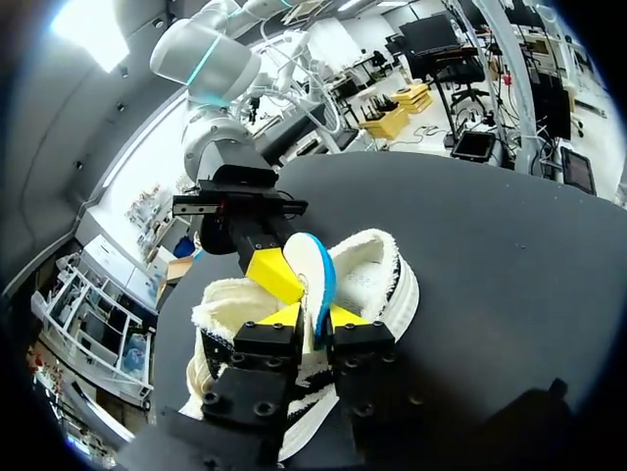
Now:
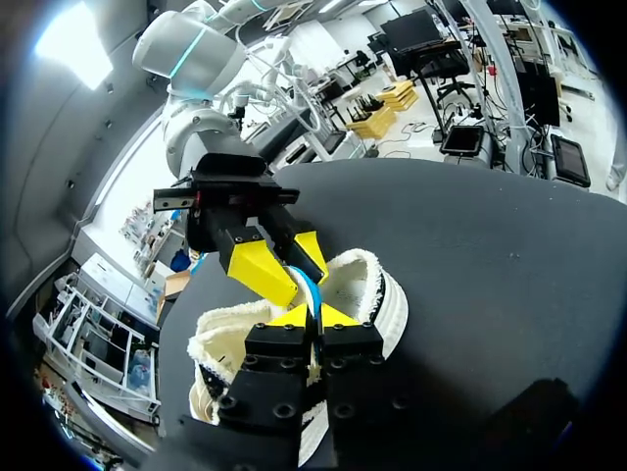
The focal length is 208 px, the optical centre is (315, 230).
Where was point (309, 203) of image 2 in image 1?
[320, 191]
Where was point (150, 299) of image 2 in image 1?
[150, 284]
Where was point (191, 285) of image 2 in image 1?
[193, 270]
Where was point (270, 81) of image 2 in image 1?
[287, 75]
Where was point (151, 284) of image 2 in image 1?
[153, 268]
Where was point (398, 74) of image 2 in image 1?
[414, 76]
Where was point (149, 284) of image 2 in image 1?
[151, 268]
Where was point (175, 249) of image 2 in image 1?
[180, 236]
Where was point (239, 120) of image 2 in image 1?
[253, 110]
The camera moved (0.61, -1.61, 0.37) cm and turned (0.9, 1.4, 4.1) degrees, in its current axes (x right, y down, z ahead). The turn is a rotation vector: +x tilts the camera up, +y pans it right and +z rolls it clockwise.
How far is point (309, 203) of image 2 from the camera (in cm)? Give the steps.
In image 1: (320, 191)
Lens distortion: small
Corrected for the turn = (320, 191) rotated by (-0.9, -1.4, -4.1) degrees = (312, 194)
Shift in y = 194 - 203 = -9 px, too small to triangulate
Estimated depth: about 34.2 cm
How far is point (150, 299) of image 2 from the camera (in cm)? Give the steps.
In image 1: (150, 284)
Lens distortion: too large to triangulate
Estimated depth: about 277.7 cm
